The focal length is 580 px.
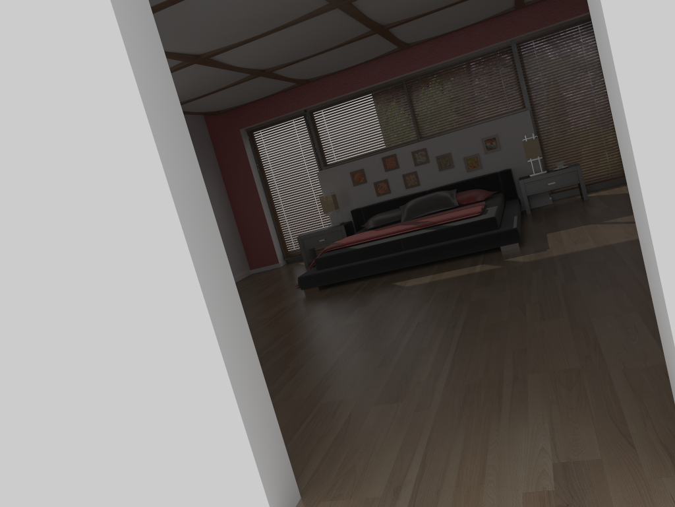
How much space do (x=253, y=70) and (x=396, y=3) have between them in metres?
1.82

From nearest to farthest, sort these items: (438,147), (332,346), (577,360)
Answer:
(577,360)
(332,346)
(438,147)

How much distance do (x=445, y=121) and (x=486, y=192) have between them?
1.35 meters

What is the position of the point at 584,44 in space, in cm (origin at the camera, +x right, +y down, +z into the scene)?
(301, -254, 712)

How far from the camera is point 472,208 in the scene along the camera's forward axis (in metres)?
5.98

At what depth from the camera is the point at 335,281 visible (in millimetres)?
5782

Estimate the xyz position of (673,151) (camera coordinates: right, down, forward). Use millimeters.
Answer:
(749, -227, 1304)

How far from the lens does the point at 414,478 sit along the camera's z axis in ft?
6.39

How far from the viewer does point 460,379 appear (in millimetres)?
2655

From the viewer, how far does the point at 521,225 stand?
20.9 ft

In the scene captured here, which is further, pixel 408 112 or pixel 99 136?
pixel 408 112

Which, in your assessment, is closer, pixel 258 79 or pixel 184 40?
pixel 184 40

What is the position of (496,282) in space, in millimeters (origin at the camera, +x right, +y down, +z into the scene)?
(1146, 211, 4209)

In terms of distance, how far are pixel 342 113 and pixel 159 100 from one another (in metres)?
6.63

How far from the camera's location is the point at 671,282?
1359 mm

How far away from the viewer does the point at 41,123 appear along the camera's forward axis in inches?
70.5

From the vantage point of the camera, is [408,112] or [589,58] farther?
[408,112]

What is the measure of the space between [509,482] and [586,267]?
2522 millimetres

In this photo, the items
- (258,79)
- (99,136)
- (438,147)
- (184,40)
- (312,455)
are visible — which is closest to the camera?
(99,136)

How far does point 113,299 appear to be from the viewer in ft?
6.05

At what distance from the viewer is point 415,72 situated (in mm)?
7768

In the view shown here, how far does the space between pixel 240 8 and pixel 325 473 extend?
320 cm

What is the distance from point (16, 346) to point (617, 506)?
75.9 inches
